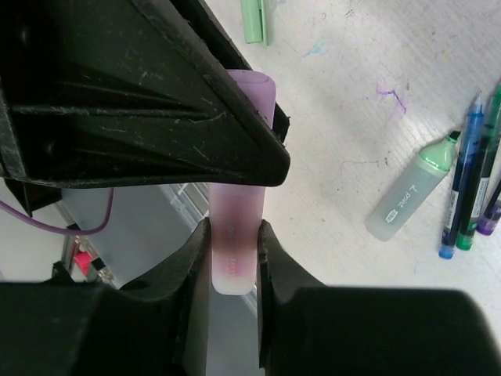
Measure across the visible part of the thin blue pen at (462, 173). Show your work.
Actual size ≈ 12.1 cm
Endpoints: (445, 257), (480, 92)
Size in the image = √((480 - 445)² + (257 - 92)²) = 169 px
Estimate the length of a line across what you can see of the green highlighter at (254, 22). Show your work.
Actual size ≈ 1.8 cm
Endpoints: (242, 23), (265, 22)
Size in the image = √((265 - 242)² + (23 - 22)²) = 23 px
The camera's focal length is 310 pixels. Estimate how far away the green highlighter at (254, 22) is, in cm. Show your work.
Depth = focal length × actual size / size in the image = 310 × 1.8 / 23 = 24.3 cm
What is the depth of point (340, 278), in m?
0.317
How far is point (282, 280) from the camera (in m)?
0.078
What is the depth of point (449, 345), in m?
0.031
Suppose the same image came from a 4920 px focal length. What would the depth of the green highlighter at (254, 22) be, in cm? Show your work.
Depth = focal length × actual size / size in the image = 4920 × 1.8 / 23 = 385.0 cm
